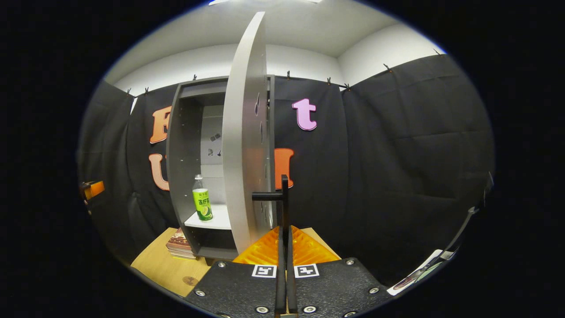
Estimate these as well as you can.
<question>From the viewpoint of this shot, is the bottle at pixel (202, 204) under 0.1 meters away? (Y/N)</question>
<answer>N.</answer>
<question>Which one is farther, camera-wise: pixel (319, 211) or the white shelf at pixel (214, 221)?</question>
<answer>Of pixel (319, 211) and the white shelf at pixel (214, 221), the more distant from the viewpoint is pixel (319, 211).</answer>
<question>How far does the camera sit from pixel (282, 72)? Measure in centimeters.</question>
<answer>Relative to the camera, pixel (282, 72) sits at a depth of 59.1 centimeters.</answer>
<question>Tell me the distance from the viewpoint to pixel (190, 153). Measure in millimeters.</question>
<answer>Relative to the camera, pixel (190, 153) sits at a depth of 238 millimeters.</answer>
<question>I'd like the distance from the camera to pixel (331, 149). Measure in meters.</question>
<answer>From the lens, pixel (331, 149) is about 0.467 meters away.</answer>
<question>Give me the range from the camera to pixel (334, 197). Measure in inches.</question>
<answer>The z-distance from the camera to pixel (334, 197) is 18.5 inches.</answer>
